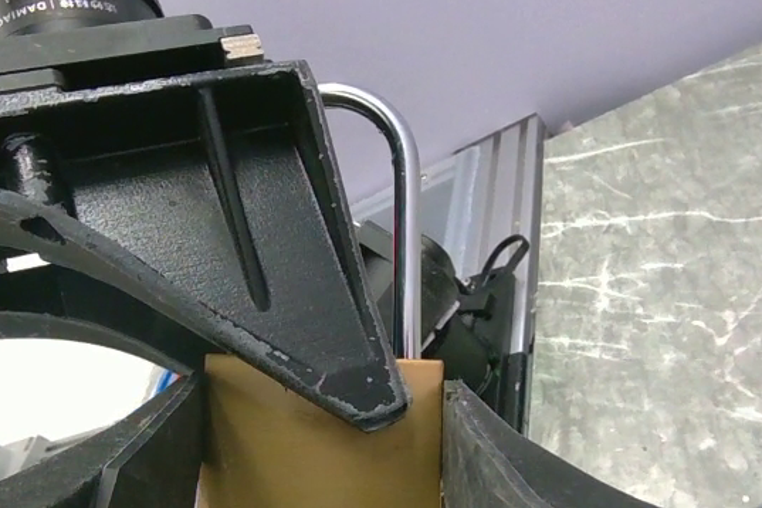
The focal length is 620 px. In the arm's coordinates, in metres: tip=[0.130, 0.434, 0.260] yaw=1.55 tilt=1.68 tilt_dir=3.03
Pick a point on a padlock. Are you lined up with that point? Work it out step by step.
Padlock: pixel (317, 488)
Spot straight below the gripper: (323, 392)
Offset right in the picture ≈ -0.004 m
Offset up in the picture ≈ -0.024 m
Picture right, in the arm's axes = (cos(yaw), sin(yaw)) = (cos(1.55), sin(1.55)) = (0.021, 1.000)
Picture up, in the arm's axes = (-sin(yaw), cos(yaw)) = (-1.000, 0.021)
Move = offset right * picture right + offset up * picture up = -0.004 * (0.021, 1.000) + (-0.024) * (-1.000, 0.021) = (0.024, -0.005) m
Goal = tip + move = (0.130, 0.434) + (0.024, -0.005) = (0.154, 0.429) m
Length of the move = sqrt(0.024^2 + (-0.005)^2) = 0.025 m
Lined up (within 0.02 m)? 0.025 >= 0.02, so no
